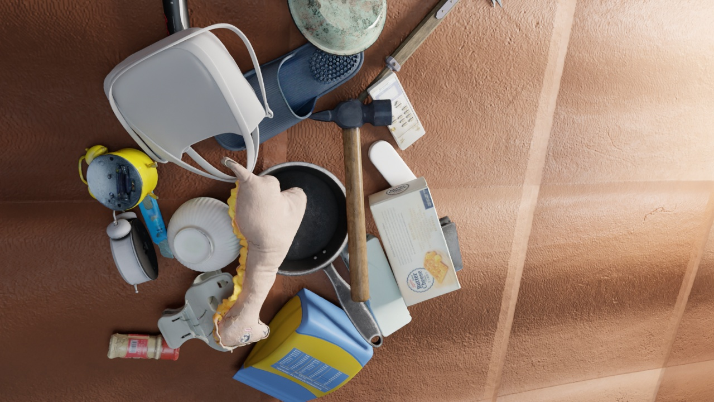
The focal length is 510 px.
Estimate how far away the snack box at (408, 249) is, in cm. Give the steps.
Opposite edges: (395, 186), (433, 298)
Physical size ≈ 20.7 cm
Size in pixels = √((433 - 395)² + (298 - 186)²) = 118 px
Distance = focal length · physical size / size in pixels = 510 · 20.7 / 118 = 89.5 cm
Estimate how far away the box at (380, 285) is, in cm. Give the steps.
Opposite edges: (346, 246), (393, 332)
Physical size ≈ 17.9 cm
Size in pixels = √((393 - 346)² + (332 - 246)²) = 98 px
Distance = focal length · physical size / size in pixels = 510 · 17.9 / 98 = 93.2 cm
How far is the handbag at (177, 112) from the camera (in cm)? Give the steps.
Opposite edges: (104, 92), (266, 92)
Physical size ≈ 22.2 cm
Size in pixels = 266 - 104 = 162 px
Distance = focal length · physical size / size in pixels = 510 · 22.2 / 162 = 69.9 cm
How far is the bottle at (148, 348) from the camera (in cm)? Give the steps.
Opposite edges: (108, 347), (179, 349)
Physical size ≈ 11.7 cm
Size in pixels = √((179 - 108)² + (349 - 347)²) = 71 px
Distance = focal length · physical size / size in pixels = 510 · 11.7 / 71 = 84.0 cm
